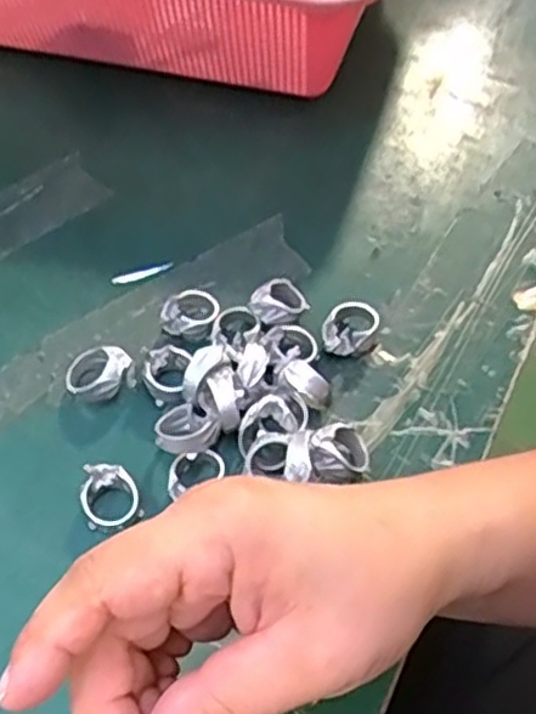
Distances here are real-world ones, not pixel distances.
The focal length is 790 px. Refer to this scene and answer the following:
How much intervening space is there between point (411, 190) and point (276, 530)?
29.5cm

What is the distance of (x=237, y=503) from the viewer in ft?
0.66

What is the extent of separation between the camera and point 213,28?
1.507 feet

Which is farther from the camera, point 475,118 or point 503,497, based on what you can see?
point 475,118

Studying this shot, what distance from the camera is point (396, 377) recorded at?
0.38 m

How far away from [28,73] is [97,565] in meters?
0.41

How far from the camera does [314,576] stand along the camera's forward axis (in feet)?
0.65

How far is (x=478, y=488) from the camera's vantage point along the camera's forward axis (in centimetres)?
24.6

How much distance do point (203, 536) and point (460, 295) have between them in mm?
253

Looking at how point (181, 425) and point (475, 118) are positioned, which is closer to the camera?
point (181, 425)

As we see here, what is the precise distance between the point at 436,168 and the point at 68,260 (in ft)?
0.68

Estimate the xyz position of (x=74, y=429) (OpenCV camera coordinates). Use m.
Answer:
(-0.091, 0.035, 0.362)

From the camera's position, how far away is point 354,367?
38.4cm

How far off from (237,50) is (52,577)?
0.31m

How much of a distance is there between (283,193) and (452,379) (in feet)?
0.48

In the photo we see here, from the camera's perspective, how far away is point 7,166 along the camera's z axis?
1.517ft

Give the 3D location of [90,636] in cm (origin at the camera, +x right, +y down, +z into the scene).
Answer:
(-4.5, 7.1, 18.7)

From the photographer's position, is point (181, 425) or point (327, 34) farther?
point (327, 34)

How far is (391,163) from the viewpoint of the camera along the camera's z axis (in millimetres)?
465

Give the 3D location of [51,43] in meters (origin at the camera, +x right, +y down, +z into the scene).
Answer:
(-0.133, -0.186, 0.506)

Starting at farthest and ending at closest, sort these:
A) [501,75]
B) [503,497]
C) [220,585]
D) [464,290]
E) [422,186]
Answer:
[501,75]
[422,186]
[464,290]
[503,497]
[220,585]

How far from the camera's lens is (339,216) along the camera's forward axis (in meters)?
0.45

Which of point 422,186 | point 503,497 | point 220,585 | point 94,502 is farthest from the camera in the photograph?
point 422,186
